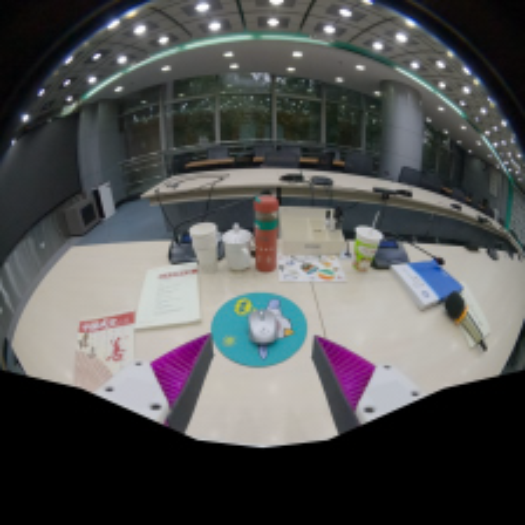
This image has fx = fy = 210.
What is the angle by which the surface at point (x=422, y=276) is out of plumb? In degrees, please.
88

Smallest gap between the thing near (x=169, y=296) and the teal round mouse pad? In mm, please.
35

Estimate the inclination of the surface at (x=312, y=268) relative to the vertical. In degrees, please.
89

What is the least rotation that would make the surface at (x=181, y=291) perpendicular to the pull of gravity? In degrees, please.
1

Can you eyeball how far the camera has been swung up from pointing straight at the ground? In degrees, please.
55

